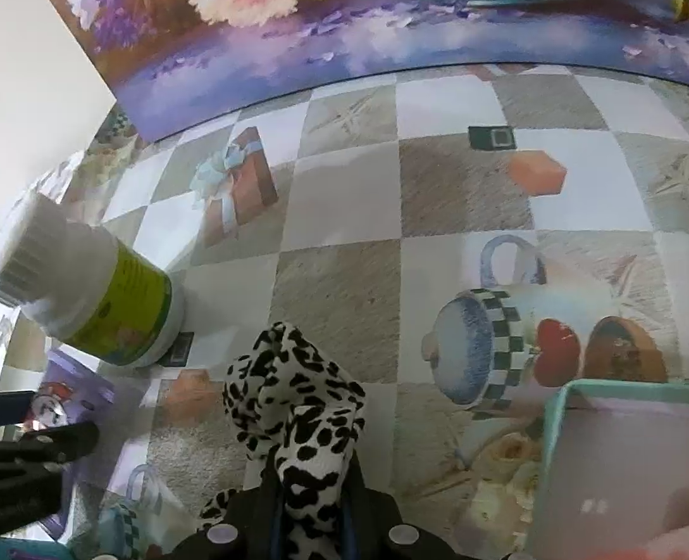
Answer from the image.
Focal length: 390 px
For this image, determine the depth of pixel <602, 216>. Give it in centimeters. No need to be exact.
Somewhere near 15 cm.
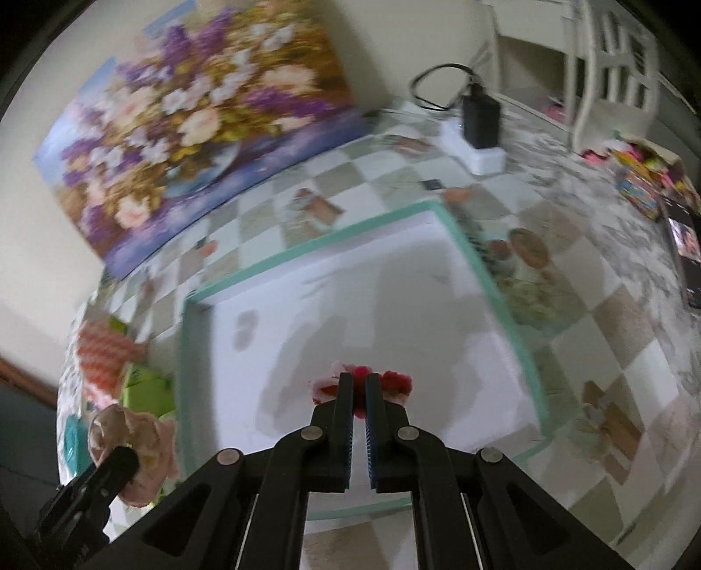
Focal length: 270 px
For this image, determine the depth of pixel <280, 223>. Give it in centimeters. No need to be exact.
Somewhere near 32 cm.
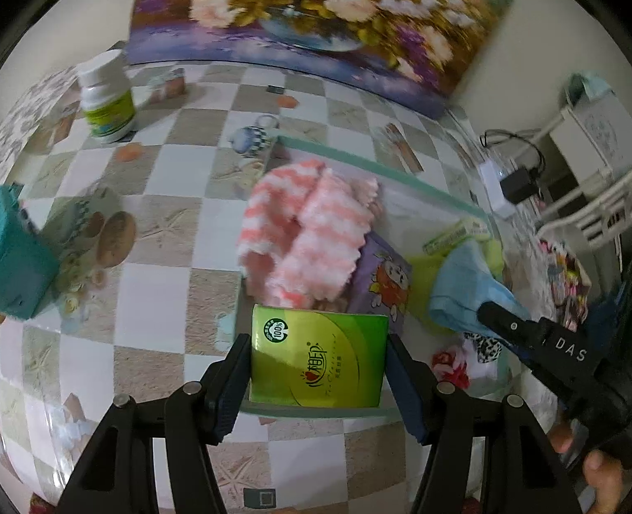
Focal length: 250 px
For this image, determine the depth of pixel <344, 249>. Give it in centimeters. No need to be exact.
Somewhere near 18 cm.
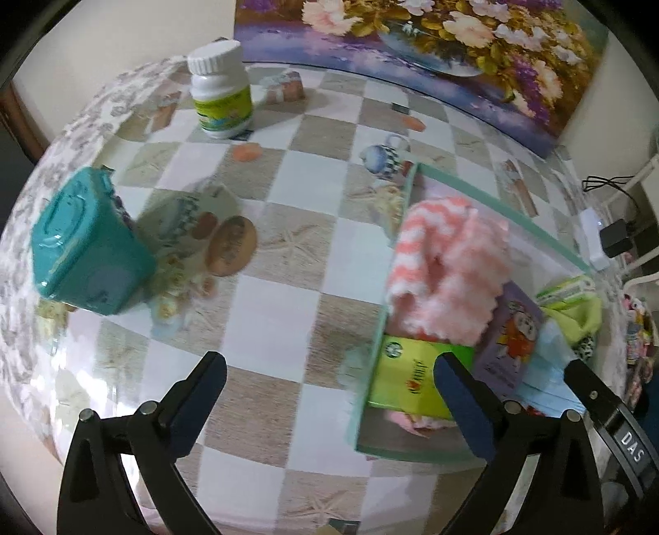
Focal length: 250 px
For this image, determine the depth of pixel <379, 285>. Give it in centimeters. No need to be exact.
Somewhere near 19 cm.
